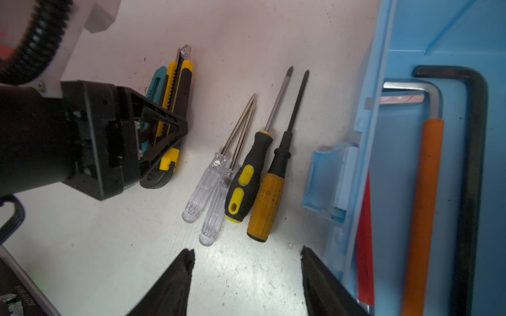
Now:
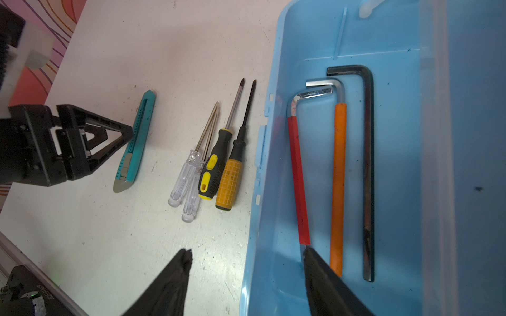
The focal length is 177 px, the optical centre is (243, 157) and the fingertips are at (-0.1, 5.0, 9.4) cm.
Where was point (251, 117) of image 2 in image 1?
[298, 120]
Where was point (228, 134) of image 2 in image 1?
[269, 139]
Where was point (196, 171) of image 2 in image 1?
[221, 181]
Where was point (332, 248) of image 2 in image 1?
[405, 313]
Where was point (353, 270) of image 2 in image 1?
out of view
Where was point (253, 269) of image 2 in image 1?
out of view
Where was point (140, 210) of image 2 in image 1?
[144, 217]
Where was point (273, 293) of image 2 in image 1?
out of view
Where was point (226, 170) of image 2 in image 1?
[265, 189]
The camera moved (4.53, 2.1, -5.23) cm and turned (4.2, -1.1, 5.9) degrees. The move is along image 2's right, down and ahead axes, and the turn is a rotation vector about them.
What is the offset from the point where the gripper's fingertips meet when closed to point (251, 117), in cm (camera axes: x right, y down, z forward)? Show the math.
Same point in image 1: (298, 120)
Lens distortion: small
Without the rotation = (298, 120) rotated by (-4.2, 1.1, -5.9) degrees = (298, 128)
Disparity in x = 298 − 251 = 47 px
Pixels from centre = 298 − 243 = 55 px
Depth = (focal length × move right − pixels from centre × move ahead) ÷ disparity = (177 × 4.53 − 55 × (-5.23)) ÷ 47 = (801.81 − (-287.65)) ÷ 47 = 1089.46 ÷ 47 = 23.2 cm
Right of the camera ≈ 1.1 cm
Down from the camera ≈ -4.9 cm
From the fingertips = (right, down, depth) − fingertips = (1.1, -4.9, 23.2) − (-0.1, 5.0, 9.4) = (1.2, -9.9, 13.8) cm
Would closing now pinch that exact spot? no
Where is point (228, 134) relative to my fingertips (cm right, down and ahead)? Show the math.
Same point in image 1: (269, 139)
Lens distortion: small
Without the rotation = (269, 139) rotated by (-4.2, 1.1, -5.9) degrees = (271, 149)
Disparity in x = 271 − 228 = 43 px
Pixels from centre = 271 − 243 = 28 px
Depth = (focal length × move right − pixels from centre × move ahead) ÷ disparity = (177 × 4.53 − 28 × (-5.23)) ÷ 43 = (801.81 − (-146.44)) ÷ 43 = 948.25 ÷ 43 = 22.1 cm
Right of the camera ≈ -1.8 cm
Down from the camera ≈ -2.7 cm
From the fingertips = (right, down, depth) − fingertips = (-1.8, -2.7, 22.1) − (-0.1, 5.0, 9.4) = (-1.7, -7.7, 12.7) cm
Would closing now pinch that exact spot? no
